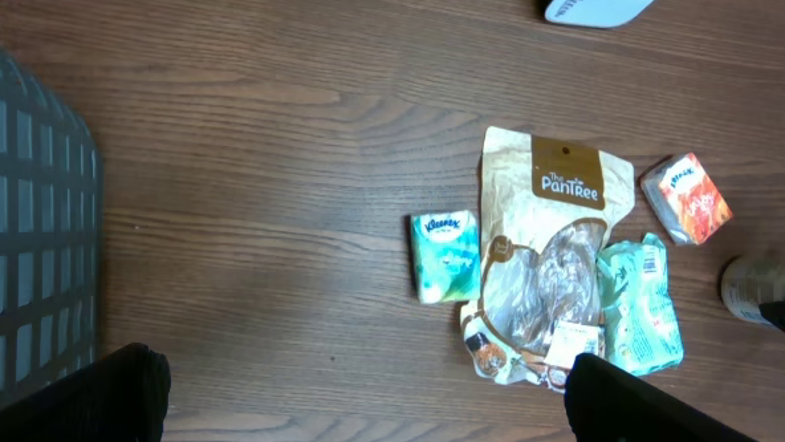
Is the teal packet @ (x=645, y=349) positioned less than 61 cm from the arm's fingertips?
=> yes
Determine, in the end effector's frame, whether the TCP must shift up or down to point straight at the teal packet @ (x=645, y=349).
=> down
